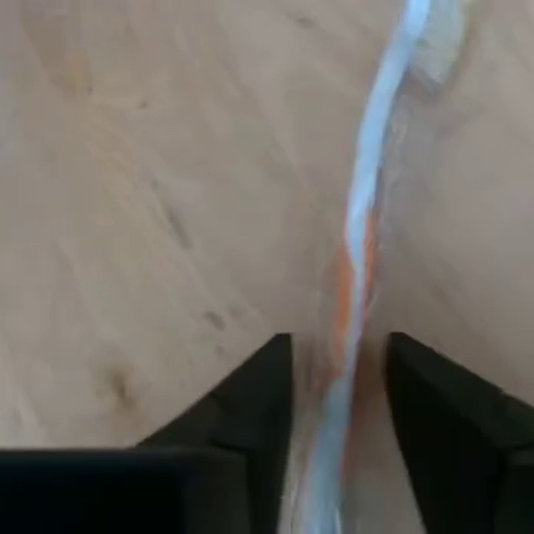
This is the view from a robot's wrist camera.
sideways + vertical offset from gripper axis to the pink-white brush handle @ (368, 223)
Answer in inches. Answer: Shift 0.3 in right and 1.1 in up.
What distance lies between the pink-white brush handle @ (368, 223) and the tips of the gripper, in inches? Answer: It's 1.2 in.
